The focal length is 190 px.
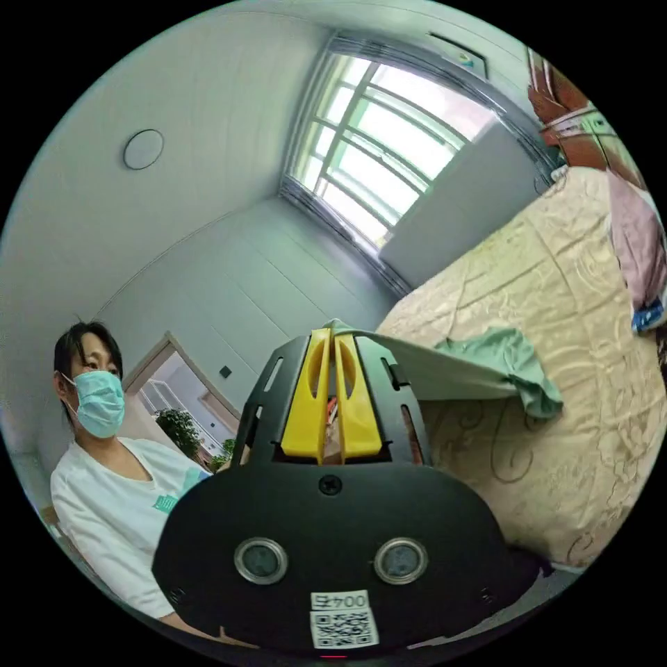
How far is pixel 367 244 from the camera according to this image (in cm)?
273.2

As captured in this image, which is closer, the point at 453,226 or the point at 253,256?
the point at 453,226

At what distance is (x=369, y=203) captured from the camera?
226.7 centimetres

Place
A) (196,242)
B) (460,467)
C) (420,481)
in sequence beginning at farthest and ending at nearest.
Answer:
(196,242), (460,467), (420,481)

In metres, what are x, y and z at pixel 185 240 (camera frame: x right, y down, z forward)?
(-2.116, -1.396, 2.043)

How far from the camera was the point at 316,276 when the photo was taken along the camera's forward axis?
2.54 metres

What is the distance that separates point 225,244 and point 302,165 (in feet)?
5.55

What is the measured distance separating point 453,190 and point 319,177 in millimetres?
1883

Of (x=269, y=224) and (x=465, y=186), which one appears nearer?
(x=465, y=186)

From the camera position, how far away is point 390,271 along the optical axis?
2.64m

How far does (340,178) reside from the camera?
7.213 ft

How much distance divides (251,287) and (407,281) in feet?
6.97

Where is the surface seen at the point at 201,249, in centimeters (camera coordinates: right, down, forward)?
(-181.8, -121.1, 210.6)

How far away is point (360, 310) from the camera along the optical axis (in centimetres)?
262.5

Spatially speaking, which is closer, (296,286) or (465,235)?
(465,235)

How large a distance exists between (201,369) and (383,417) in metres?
2.28

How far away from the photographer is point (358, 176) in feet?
6.73

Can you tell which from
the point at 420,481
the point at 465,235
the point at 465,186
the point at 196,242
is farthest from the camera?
the point at 196,242

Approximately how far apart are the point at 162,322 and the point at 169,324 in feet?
0.39

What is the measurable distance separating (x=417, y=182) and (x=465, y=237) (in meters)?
0.84

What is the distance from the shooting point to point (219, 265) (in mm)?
2140

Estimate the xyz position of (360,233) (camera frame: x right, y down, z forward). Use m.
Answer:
(0.394, -1.630, 2.719)

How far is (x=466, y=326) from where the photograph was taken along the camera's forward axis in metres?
0.69
